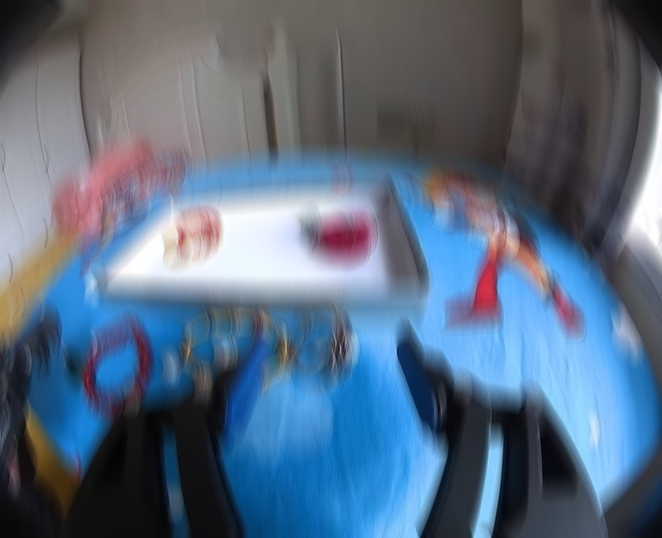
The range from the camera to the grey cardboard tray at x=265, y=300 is 157 millimeters.
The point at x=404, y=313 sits 163 millimeters from the camera.
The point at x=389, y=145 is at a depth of 746 millimeters.
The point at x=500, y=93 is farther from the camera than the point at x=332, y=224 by 280 millimeters.
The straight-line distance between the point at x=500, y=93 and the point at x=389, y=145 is 430 millimeters.
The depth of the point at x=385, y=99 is 652 millimeters.
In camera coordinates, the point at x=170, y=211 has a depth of 294 millimeters.
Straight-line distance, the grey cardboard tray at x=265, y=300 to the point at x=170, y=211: 250 millimeters.
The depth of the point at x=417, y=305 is 158 millimeters.
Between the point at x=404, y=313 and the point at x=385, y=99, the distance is 761 millimeters.
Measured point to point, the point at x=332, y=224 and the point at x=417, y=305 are 106 millimeters apart.
